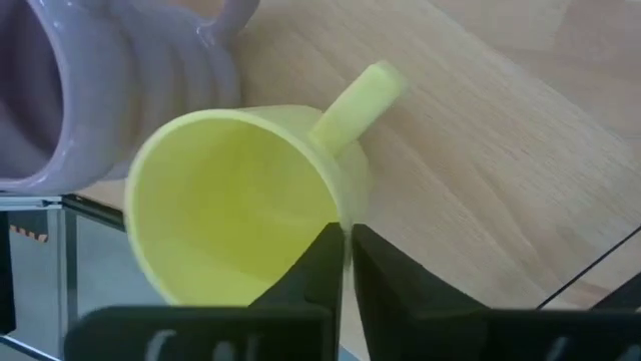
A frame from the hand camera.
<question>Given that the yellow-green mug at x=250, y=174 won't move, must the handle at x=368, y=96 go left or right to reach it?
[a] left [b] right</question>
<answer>a</answer>
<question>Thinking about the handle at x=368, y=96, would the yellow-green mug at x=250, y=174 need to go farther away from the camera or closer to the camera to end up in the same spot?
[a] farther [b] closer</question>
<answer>b</answer>
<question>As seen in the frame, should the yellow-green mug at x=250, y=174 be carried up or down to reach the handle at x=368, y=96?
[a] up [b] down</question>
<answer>a</answer>
